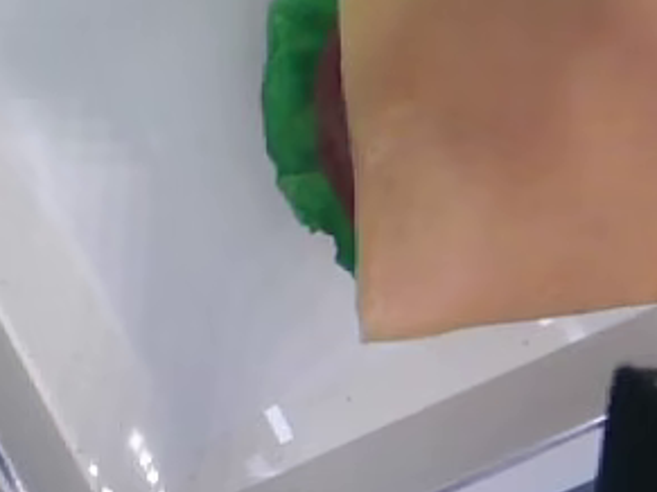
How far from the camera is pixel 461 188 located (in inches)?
9.42

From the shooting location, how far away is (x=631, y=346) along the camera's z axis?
12.18 inches

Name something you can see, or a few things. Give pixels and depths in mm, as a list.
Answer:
- cheese [540, 116]: 236 mm

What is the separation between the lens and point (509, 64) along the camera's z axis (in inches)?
9.07

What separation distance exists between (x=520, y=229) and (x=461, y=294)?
0.020 meters

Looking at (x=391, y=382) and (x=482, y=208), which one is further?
(x=391, y=382)

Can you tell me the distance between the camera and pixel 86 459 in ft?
0.968

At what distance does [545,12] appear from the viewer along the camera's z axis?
22.7cm

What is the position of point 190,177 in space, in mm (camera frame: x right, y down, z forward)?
(-34, -17, 273)

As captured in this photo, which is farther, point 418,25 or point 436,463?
point 436,463

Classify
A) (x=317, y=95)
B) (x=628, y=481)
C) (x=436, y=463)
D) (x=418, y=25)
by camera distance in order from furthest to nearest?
(x=436, y=463)
(x=317, y=95)
(x=418, y=25)
(x=628, y=481)

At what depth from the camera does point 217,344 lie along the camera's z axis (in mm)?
292

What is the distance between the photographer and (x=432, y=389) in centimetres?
31.2

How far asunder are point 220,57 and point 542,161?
80mm

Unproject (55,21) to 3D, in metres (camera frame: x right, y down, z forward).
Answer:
(-0.064, -0.052, 0.252)

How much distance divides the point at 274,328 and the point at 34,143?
7.9 centimetres

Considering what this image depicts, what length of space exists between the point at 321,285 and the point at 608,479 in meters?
0.174

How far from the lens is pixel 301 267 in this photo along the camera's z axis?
289mm
